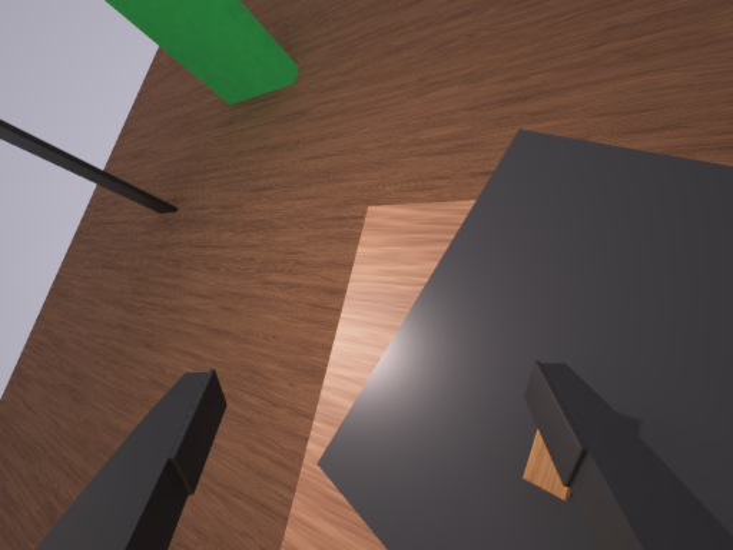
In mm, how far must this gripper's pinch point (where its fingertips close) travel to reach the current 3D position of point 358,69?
2296

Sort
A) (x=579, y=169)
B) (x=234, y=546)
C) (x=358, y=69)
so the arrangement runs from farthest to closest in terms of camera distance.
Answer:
(x=358, y=69)
(x=234, y=546)
(x=579, y=169)

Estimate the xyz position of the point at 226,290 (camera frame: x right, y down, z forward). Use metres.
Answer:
(-0.777, 0.084, 2.076)

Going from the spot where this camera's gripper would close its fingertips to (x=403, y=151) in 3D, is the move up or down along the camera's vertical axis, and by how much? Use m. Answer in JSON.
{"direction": "up", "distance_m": 0.602}

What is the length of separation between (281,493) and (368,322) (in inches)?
52.99

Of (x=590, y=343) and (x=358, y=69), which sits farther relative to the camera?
(x=358, y=69)

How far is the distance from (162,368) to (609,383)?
2364 millimetres

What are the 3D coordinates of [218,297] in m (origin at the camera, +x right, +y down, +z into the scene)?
(-0.834, 0.125, 2.097)

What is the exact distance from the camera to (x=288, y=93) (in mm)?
2405

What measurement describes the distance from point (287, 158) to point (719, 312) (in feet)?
7.087

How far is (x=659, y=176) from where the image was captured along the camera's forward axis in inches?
12.61

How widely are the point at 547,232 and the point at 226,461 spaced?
1764mm

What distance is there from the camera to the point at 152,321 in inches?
94.05

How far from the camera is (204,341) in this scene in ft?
6.678

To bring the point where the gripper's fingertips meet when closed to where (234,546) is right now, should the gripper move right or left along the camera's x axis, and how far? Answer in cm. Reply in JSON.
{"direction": "left", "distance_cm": 53.5}

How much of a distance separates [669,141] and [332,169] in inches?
53.49

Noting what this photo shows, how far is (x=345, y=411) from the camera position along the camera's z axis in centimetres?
40.9

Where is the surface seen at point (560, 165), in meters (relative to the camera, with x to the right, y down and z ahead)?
(0.193, -0.109, 0.370)

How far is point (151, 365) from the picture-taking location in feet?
7.327

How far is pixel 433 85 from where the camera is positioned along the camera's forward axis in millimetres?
1740

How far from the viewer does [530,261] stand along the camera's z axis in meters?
0.355

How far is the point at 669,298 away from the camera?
11.39 inches

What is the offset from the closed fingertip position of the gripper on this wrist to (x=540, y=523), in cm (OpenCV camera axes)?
(13.1, 15.5, 16.4)

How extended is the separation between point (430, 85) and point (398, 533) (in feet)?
5.987

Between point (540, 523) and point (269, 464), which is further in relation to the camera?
point (269, 464)

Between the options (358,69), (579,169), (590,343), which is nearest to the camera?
(590,343)

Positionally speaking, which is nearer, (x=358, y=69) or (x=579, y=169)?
(x=579, y=169)
